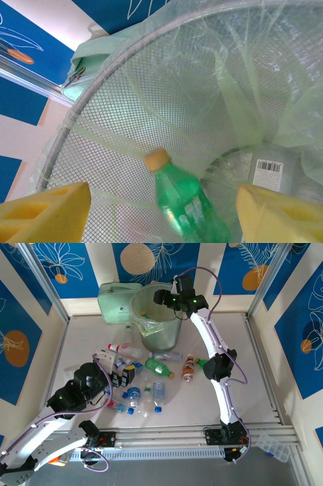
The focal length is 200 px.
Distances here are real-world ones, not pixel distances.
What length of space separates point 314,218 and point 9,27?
20.57 inches

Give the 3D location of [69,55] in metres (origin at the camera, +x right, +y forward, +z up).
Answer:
(-0.202, 0.438, 0.147)

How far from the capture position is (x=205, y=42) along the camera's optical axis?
0.146 metres

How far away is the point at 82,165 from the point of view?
0.640 feet

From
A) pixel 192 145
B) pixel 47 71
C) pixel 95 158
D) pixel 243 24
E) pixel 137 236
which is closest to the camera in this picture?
pixel 243 24

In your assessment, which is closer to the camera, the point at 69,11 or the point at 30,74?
the point at 69,11

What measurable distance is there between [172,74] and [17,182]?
632 mm

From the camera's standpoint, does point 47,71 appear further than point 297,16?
Yes

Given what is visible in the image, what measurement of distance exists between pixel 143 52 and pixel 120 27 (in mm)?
187

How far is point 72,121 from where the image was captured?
182 millimetres

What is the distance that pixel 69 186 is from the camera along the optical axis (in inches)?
3.36

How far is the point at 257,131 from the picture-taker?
0.860ft

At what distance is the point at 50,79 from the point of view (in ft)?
1.981

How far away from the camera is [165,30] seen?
0.481ft

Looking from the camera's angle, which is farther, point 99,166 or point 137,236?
point 137,236

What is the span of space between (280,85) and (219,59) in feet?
0.174

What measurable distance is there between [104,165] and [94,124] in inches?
1.85

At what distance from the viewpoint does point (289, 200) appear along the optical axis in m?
0.073

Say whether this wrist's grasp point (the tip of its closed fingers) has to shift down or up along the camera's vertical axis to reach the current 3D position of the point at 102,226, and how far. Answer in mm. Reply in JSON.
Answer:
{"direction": "down", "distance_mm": 76}

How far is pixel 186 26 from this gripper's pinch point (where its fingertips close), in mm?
111

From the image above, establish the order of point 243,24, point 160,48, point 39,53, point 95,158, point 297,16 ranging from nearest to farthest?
point 297,16 → point 243,24 → point 160,48 → point 95,158 → point 39,53

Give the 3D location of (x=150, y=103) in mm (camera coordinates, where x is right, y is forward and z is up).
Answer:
(-11, 207, 19)

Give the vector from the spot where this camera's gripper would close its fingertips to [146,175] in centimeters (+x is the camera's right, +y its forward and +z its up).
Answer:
(-1.9, 15.3, -3.4)

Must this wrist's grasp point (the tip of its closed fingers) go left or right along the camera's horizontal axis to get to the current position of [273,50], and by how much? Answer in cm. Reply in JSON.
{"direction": "right", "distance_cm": 7.1}

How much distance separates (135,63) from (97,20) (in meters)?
0.196

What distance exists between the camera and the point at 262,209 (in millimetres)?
72

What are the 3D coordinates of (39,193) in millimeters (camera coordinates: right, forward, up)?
(-48, 78, -29)
